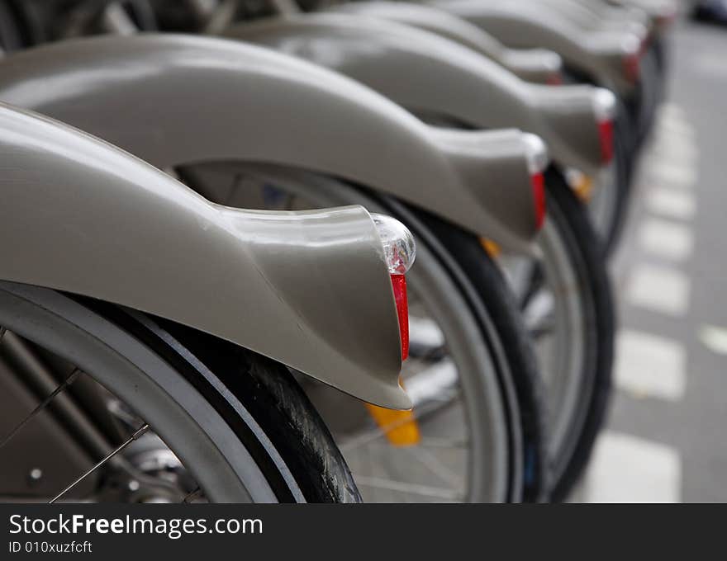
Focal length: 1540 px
What is the depth value of the clear plastic reflector housing at x=396, y=243?
around 1.31 meters
Give me the depth of the black tire at x=477, y=299.
around 1.74 meters
Find the distance between the silver fender at x=436, y=79 and the camera.
around 2.02 meters
How far does the white road marking at x=633, y=471 lie from the point of view of this shot?
around 2.39 meters
Does the surface at x=199, y=67 lie beyond 4 meters of the camera?
no
Report the depth value at the bicycle spoke at x=103, y=460.
around 1.31 meters
Could you tell me how far apart the clear plastic reflector housing at x=396, y=243 and the bicycle spoke at x=103, y=460 really are?
around 0.31 meters
